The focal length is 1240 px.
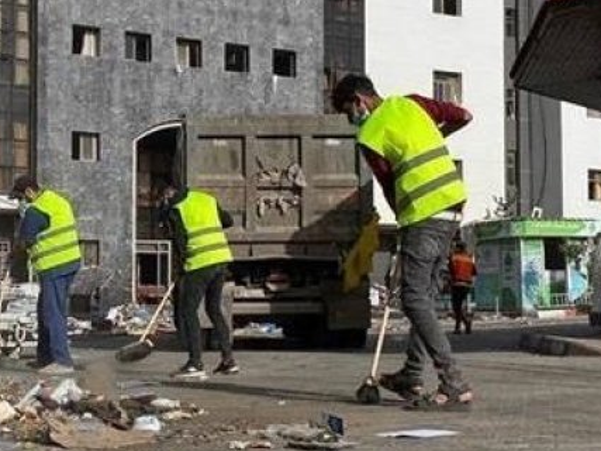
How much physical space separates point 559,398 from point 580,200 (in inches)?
1608

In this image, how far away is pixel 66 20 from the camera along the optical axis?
3703 cm

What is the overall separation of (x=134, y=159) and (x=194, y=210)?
27469 millimetres

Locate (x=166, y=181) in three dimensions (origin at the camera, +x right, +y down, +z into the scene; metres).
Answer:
(-4.29, -1.42, 39.54)

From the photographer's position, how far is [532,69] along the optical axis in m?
18.2

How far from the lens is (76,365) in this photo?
11.6 metres

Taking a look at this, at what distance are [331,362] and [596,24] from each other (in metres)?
5.55

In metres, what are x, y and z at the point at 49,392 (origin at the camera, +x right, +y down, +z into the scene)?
(-1.64, 1.10, 8.09)

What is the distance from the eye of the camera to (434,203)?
26.5 ft

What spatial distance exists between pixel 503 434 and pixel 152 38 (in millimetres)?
33185

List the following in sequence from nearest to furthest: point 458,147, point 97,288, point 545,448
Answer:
1. point 545,448
2. point 97,288
3. point 458,147

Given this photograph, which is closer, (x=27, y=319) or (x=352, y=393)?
(x=352, y=393)

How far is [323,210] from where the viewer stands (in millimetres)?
16052

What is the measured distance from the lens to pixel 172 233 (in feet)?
38.8

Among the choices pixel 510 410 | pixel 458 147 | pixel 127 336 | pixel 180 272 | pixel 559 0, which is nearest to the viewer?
pixel 510 410

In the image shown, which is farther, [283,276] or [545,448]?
[283,276]

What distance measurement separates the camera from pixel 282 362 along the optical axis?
13.4m

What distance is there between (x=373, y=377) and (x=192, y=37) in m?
32.2

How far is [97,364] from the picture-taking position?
9.08 metres

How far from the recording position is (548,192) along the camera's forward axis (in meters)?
49.0

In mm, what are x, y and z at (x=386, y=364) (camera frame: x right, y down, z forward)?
(826, 1342, 12190)

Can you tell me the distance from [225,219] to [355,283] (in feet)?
9.39

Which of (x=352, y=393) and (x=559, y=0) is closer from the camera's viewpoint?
(x=352, y=393)
